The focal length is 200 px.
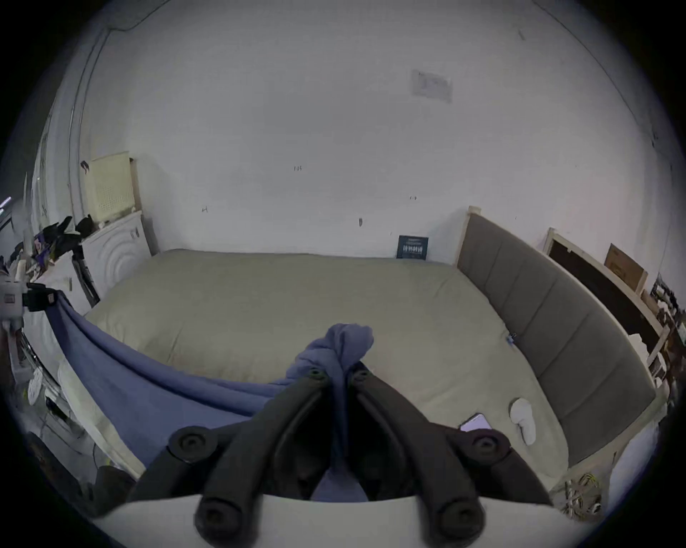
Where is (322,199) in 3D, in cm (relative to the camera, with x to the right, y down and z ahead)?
(-11.1, -39.6, 102.1)

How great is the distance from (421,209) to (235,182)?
41.68 inches

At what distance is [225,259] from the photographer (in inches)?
41.05

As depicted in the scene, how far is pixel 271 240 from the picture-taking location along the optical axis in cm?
114.4

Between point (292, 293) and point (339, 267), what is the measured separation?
0.304 metres

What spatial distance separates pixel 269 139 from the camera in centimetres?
86.9

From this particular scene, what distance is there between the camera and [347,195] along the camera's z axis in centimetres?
100.6

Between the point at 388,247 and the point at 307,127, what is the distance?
2.580ft

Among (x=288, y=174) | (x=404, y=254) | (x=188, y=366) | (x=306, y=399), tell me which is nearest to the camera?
(x=306, y=399)

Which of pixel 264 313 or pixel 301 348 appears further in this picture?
pixel 264 313

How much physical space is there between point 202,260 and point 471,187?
1.616 meters

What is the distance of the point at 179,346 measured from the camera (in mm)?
484

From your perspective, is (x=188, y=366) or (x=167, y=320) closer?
(x=188, y=366)

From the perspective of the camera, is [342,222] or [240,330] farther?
[342,222]

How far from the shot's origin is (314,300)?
75.4 cm

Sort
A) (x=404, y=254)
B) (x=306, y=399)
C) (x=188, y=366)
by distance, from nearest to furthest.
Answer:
(x=306, y=399), (x=188, y=366), (x=404, y=254)

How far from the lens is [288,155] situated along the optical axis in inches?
35.87

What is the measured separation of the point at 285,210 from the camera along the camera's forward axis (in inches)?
41.56

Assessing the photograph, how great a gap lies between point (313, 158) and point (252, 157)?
1.120ft

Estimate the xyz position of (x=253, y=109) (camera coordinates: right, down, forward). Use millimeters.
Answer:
(-480, -884, 779)

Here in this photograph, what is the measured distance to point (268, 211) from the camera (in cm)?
106.0

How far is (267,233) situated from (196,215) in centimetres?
54.5

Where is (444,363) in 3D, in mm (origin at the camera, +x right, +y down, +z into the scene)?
(286, 253, 493)
